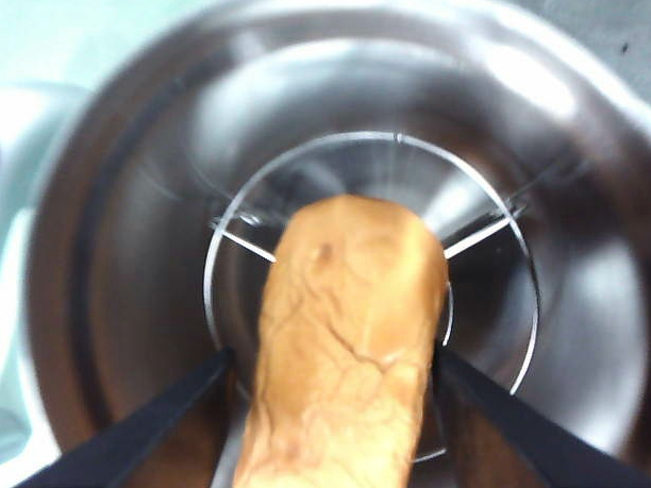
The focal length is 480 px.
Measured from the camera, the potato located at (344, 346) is 10.6 centimetres away.
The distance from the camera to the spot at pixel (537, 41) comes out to 11.9 centimetres.
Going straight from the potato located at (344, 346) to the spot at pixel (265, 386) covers 2.1 centimetres.
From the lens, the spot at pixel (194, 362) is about 16.7 centimetres away.
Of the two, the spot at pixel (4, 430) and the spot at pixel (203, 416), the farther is the spot at pixel (4, 430).
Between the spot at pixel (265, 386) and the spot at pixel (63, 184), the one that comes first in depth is the spot at pixel (265, 386).
